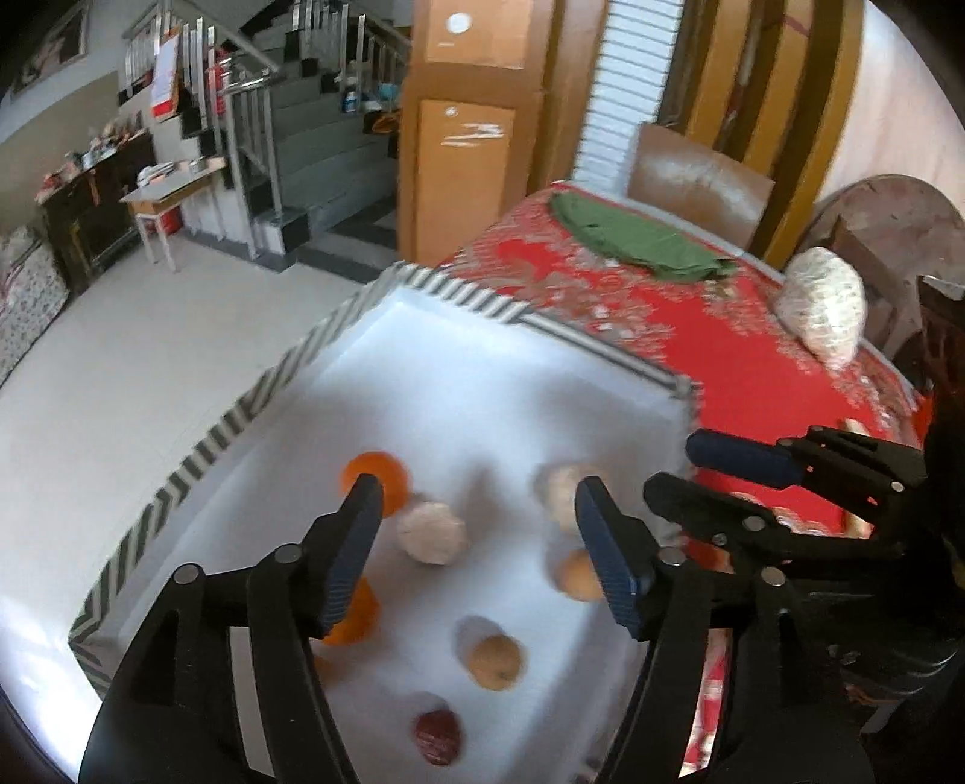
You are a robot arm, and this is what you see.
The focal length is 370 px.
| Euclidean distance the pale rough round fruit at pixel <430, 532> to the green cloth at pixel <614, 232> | 39.0 cm. |
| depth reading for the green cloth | 38.9 cm. |
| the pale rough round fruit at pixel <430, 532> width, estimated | 3.0 cm. |
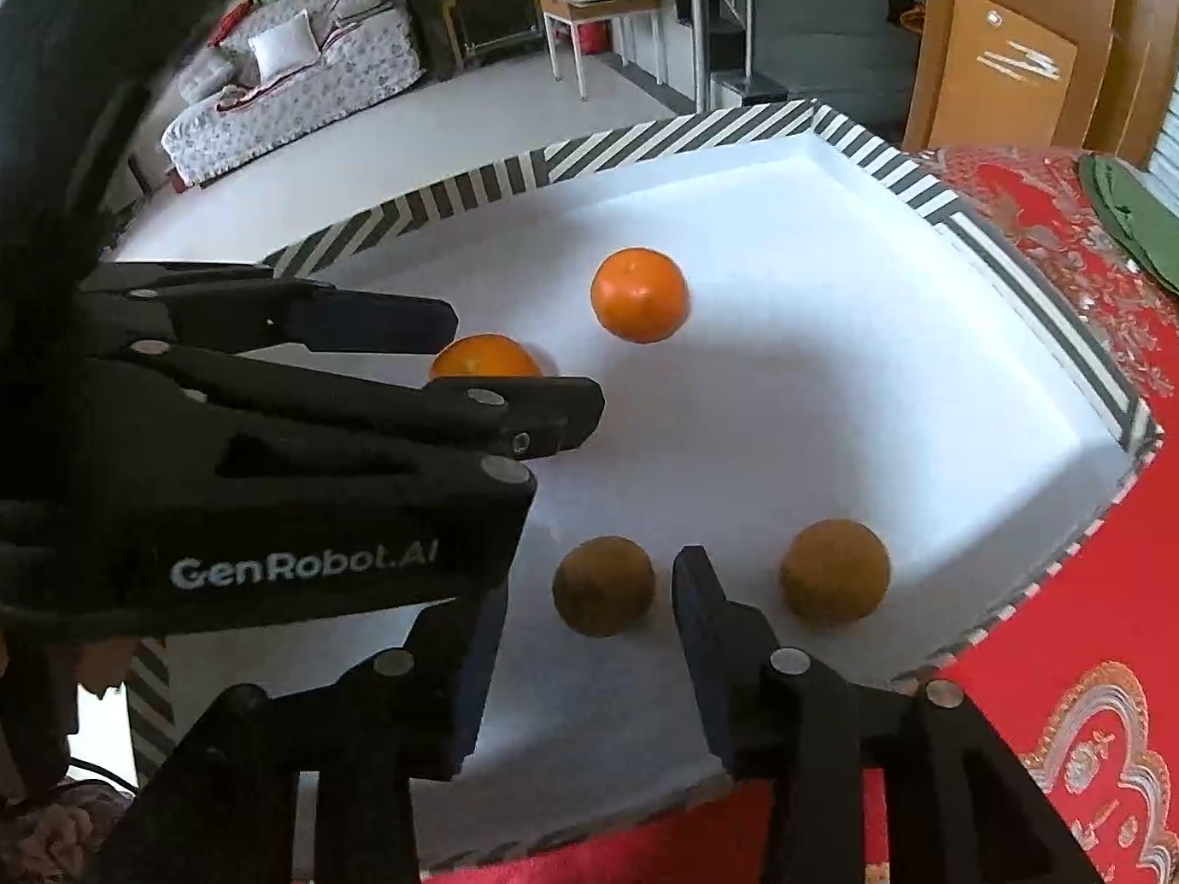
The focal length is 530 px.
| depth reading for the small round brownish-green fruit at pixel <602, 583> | 11.6 cm. |
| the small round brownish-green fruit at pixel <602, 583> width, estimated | 2.5 cm. |
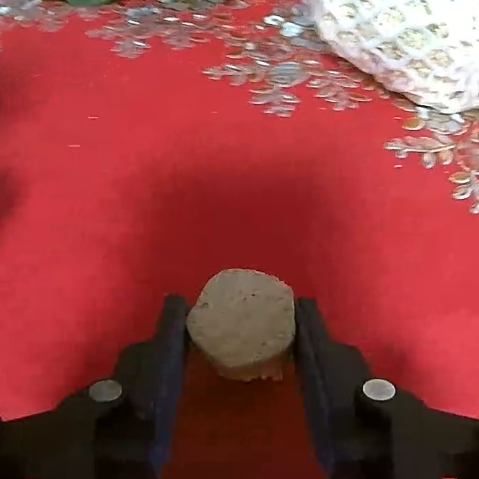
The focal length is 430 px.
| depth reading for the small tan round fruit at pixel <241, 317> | 11.0 cm. |
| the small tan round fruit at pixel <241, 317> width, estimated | 2.8 cm. |
